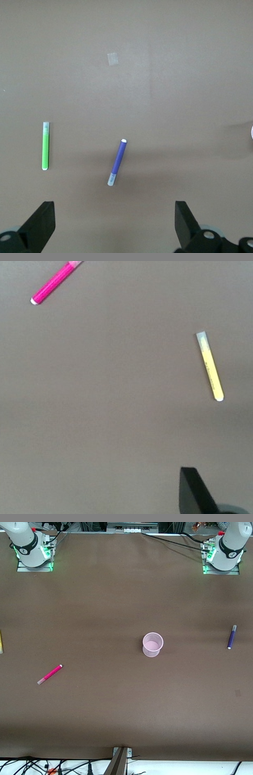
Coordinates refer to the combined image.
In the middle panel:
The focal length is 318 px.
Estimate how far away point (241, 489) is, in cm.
61.3
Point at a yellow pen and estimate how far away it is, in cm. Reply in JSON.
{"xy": [210, 366], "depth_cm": 56.6}
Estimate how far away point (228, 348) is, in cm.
56.2
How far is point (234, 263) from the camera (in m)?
0.534
